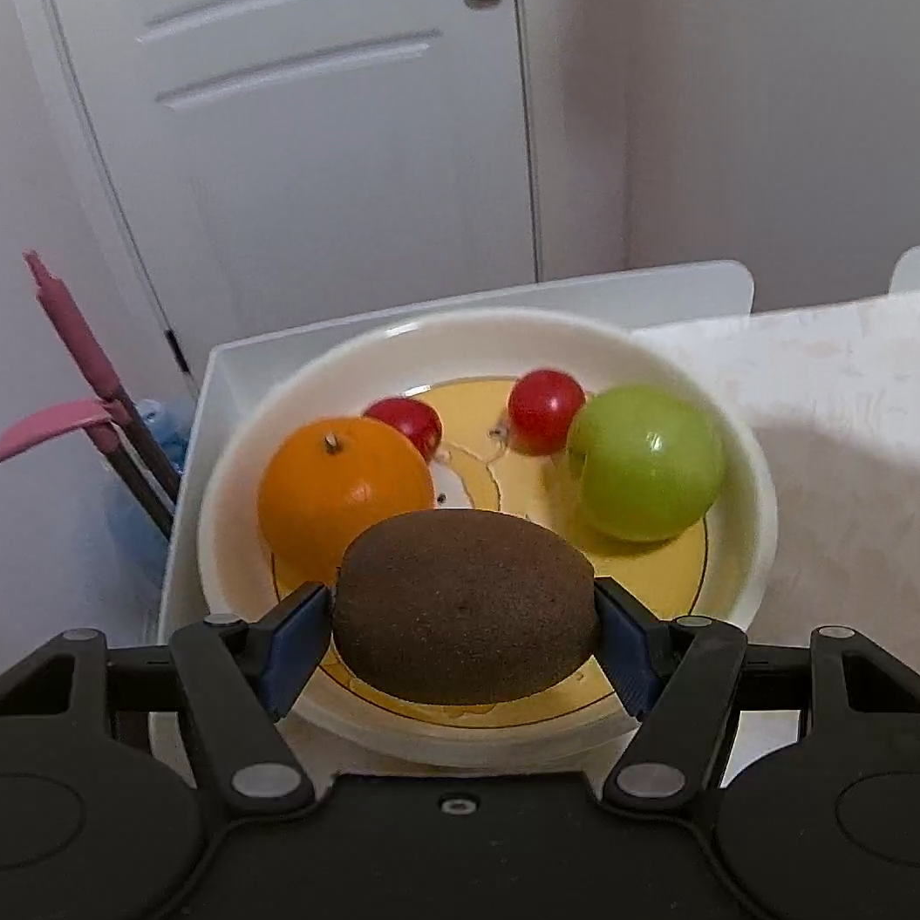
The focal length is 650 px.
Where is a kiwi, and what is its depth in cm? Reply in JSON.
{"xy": [451, 606], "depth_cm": 12.5}
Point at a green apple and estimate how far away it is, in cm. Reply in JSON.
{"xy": [644, 457], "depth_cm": 19.4}
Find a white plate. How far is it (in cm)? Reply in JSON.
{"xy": [470, 343], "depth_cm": 28.9}
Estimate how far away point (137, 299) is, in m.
1.142
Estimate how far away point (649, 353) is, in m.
0.260
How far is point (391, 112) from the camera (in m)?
1.001
